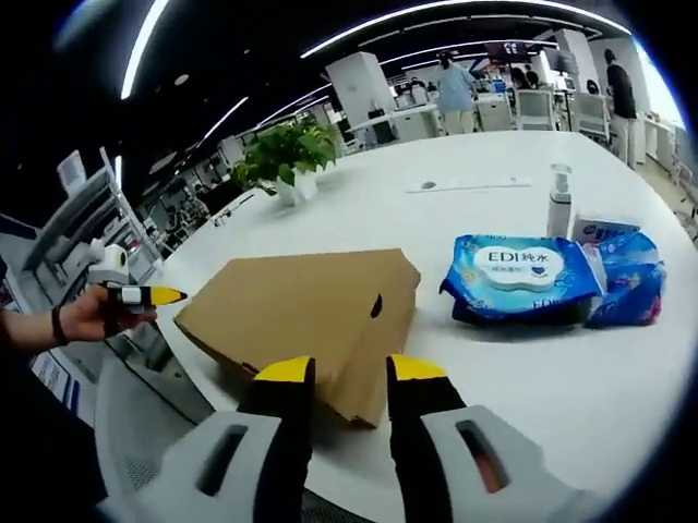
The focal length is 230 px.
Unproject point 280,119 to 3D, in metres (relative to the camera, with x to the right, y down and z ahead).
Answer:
(-1.946, -3.910, 5.431)

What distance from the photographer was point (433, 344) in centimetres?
21.5

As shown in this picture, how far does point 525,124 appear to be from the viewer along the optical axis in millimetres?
1454

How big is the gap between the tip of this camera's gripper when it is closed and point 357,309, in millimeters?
41

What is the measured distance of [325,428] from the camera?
180mm

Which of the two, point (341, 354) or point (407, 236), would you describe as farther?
point (407, 236)

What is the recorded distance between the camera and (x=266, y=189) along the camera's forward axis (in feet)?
2.727

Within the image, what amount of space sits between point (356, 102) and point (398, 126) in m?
2.601

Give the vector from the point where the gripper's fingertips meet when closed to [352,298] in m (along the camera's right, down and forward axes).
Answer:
(-0.009, -0.024, 0.050)

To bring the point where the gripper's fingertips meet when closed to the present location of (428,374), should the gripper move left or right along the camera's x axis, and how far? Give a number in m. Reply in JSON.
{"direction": "right", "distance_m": 0.022}

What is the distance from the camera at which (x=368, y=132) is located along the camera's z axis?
158.84 inches

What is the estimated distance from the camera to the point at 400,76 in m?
4.641

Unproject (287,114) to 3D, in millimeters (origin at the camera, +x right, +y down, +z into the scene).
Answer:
(-1751, -4009, 5382)

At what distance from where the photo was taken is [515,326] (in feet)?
0.610

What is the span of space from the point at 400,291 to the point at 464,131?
2.731m

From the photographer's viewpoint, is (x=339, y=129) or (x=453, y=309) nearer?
(x=453, y=309)

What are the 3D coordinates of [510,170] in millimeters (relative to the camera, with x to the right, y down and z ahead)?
(394, -214, 432)

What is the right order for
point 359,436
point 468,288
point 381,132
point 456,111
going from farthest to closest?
point 381,132
point 456,111
point 468,288
point 359,436

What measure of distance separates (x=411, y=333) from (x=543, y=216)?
0.992 feet

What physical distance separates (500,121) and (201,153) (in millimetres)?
6712

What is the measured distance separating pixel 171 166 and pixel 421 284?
6.809 m

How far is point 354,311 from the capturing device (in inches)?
6.48

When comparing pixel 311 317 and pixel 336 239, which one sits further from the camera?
pixel 336 239

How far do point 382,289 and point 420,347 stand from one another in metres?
0.095

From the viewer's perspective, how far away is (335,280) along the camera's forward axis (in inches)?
8.05

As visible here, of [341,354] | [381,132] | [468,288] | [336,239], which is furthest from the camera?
[381,132]

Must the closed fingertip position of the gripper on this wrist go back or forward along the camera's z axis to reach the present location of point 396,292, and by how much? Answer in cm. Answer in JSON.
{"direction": "forward", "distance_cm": 6.4}
